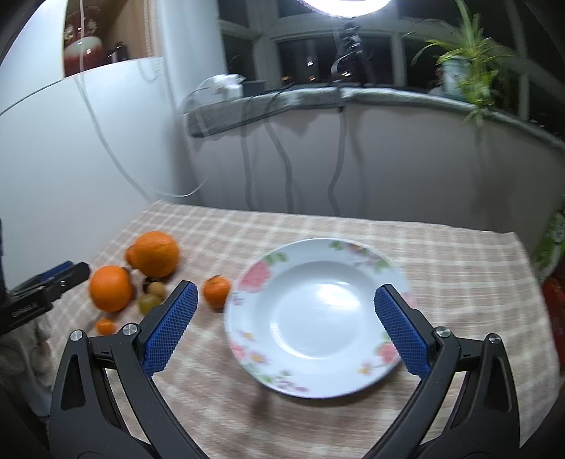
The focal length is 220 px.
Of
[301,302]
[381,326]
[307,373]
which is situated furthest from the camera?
[301,302]

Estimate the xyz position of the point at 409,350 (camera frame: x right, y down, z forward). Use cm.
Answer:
(5.0, 5.1, 6.5)

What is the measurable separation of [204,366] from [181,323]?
0.427 feet

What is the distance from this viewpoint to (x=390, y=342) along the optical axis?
0.149 meters

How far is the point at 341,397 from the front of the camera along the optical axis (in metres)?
0.134

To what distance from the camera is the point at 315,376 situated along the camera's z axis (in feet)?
0.467

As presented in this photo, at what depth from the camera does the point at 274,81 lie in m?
1.046

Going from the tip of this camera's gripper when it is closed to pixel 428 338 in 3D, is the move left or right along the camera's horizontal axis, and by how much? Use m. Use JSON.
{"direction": "right", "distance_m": 0.052}

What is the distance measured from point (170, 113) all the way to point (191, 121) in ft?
0.266

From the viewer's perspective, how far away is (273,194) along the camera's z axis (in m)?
0.585

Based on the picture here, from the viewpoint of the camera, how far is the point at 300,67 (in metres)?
1.002

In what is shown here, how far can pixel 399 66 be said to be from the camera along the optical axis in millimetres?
780

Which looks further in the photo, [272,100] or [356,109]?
[272,100]

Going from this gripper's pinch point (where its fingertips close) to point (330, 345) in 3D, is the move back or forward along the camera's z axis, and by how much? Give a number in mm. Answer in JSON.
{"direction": "forward", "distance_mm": 47}

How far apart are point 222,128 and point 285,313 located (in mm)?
472

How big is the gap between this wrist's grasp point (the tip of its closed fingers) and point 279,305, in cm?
10.6

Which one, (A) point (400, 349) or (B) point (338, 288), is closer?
(A) point (400, 349)

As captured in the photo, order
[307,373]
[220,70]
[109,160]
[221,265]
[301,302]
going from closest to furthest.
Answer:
1. [307,373]
2. [301,302]
3. [221,265]
4. [109,160]
5. [220,70]

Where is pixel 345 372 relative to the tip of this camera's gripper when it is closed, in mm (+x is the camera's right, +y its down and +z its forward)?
(48, 83, 10)

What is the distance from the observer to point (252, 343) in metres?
0.170

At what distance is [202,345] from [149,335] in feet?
0.525

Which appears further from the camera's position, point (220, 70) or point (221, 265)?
point (220, 70)

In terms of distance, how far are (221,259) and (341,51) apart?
19.95 inches

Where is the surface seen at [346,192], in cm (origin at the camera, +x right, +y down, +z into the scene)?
(15.0, -7.4, 51.1)

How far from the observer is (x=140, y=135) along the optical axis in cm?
42.8

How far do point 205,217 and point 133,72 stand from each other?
435 mm

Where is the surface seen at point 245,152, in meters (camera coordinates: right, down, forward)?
(-0.100, -0.183, 0.535)
